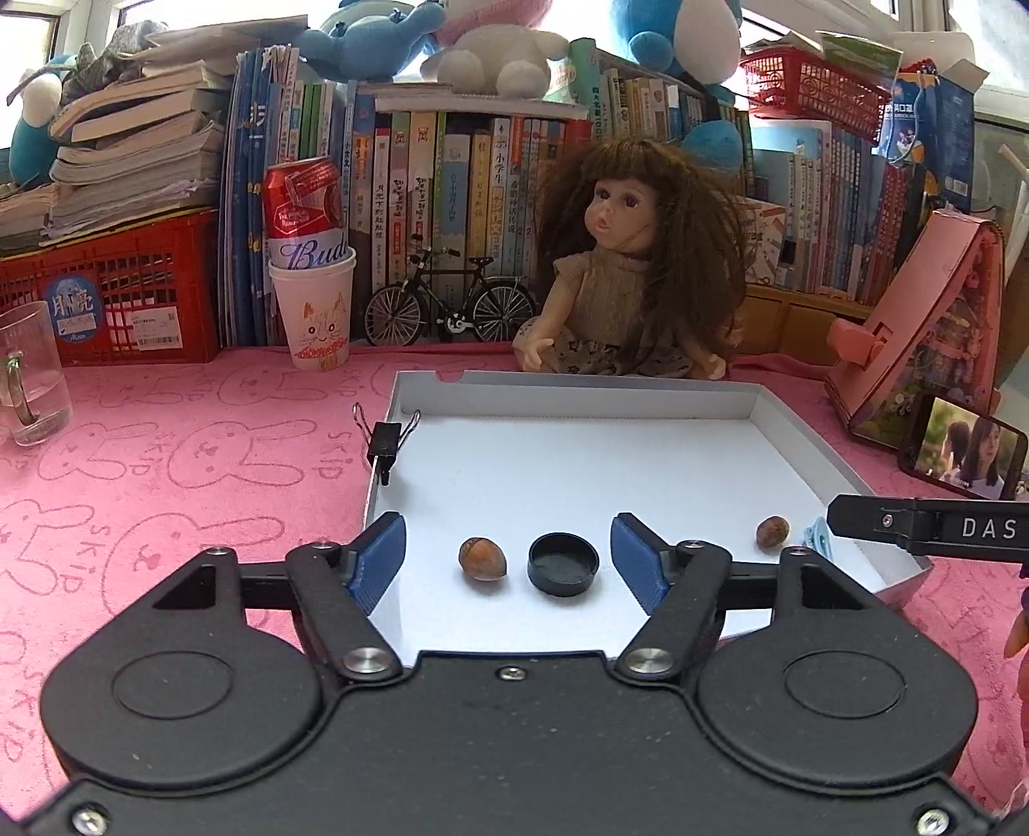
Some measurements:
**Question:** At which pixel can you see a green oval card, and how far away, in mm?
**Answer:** not in frame

**Question:** Point to a shallow white tray, then give the depth in mm.
**Answer:** column 579, row 393, 354 mm

**Question:** Need depth of the binder clip from the camera. In mm, please. Number only.
**Answer:** 250

**Question:** Find a doll. Give the pixel, then the depth in mm.
**Answer:** column 628, row 271, 385 mm

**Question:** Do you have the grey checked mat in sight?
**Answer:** no

**Question:** Set the gripper width for the hazelnut @ column 483, row 558: how wide is it? In mm, please. Number only.
**Answer:** 22

